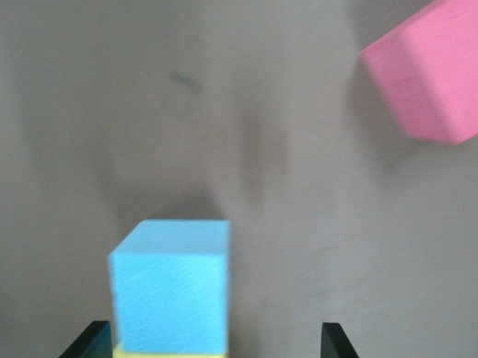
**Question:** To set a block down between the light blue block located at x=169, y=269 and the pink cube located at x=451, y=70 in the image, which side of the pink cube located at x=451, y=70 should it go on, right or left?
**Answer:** left

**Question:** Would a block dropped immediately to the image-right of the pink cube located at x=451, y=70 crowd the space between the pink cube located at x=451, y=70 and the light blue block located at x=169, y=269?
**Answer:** no

